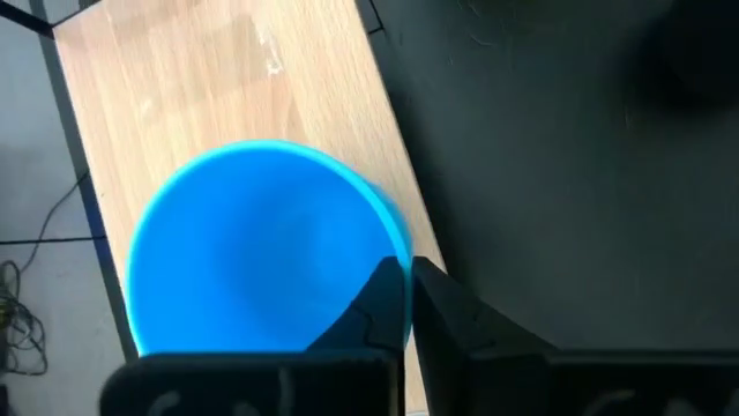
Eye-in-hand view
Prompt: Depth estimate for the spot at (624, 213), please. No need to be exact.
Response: Depth: 0.29 meters.

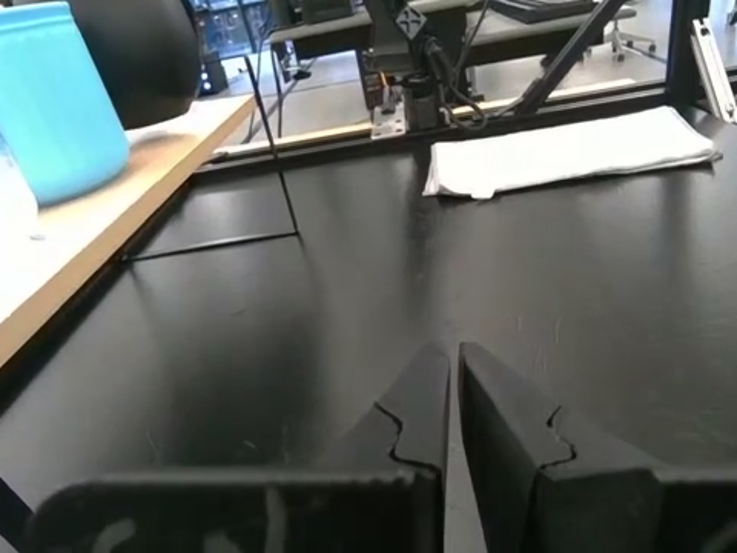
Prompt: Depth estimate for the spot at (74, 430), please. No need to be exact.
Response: Depth: 0.36 meters.

